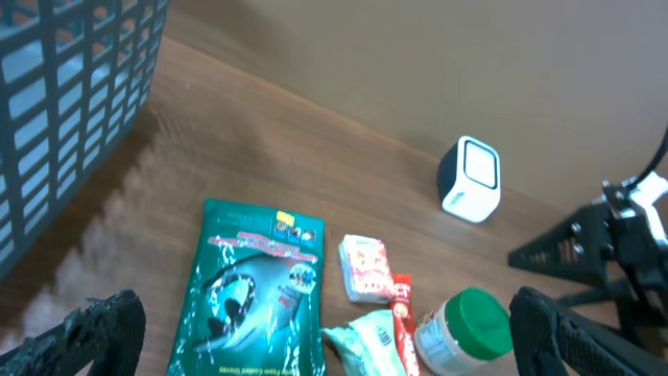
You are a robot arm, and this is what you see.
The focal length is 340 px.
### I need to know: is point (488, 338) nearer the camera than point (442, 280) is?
Yes.

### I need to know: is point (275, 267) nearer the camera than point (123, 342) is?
No.

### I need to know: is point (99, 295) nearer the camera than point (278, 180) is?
Yes.

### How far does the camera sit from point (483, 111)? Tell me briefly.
24.4 inches from the camera.

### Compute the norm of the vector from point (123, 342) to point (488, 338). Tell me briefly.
Around 12.6 inches.

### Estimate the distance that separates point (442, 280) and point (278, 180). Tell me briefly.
About 10.3 inches, straight-line.

